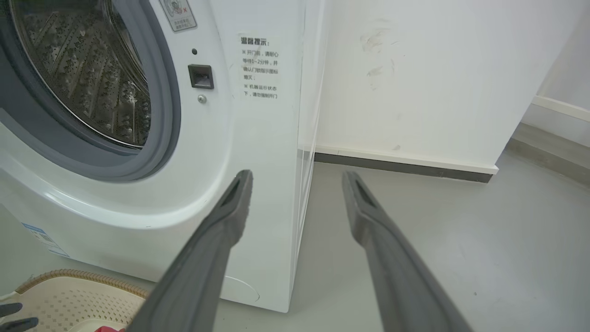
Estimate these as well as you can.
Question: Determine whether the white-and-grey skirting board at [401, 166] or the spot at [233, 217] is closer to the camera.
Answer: the spot at [233, 217]

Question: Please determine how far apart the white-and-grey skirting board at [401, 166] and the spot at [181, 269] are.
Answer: 36.9in

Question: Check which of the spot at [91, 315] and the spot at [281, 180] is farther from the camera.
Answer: the spot at [91, 315]

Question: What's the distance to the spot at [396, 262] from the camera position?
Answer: 2.7in

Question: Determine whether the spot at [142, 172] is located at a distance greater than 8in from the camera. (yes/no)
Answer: yes

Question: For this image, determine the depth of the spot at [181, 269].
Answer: 2.5in

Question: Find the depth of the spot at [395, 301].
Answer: 2.4in

